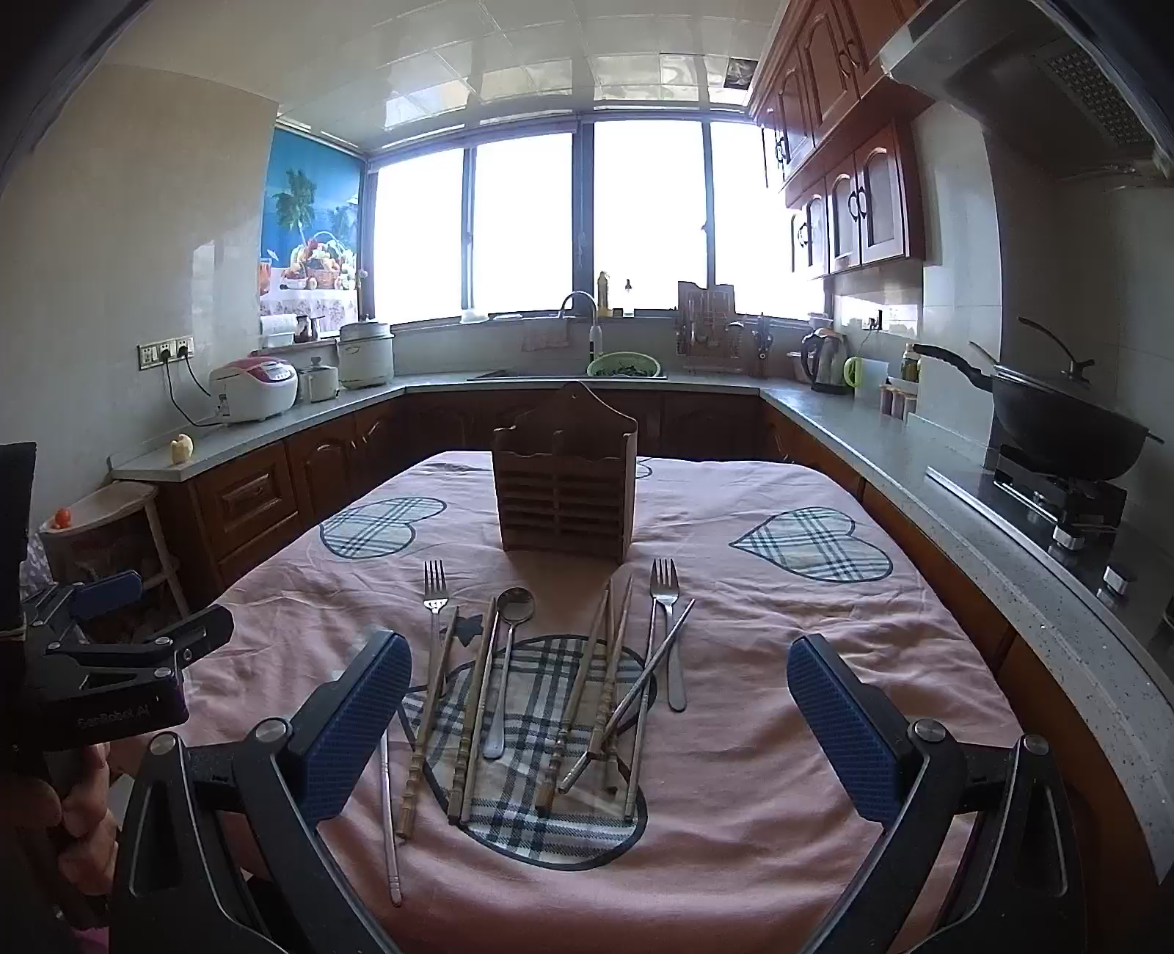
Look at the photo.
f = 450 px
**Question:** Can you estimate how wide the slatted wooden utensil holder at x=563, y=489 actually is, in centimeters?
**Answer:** 13.8

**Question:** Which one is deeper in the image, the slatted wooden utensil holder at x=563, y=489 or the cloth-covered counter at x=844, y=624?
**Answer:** slatted wooden utensil holder

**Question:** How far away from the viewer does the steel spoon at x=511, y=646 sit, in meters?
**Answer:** 0.319

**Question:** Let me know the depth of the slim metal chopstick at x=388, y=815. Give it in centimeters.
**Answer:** 17.6

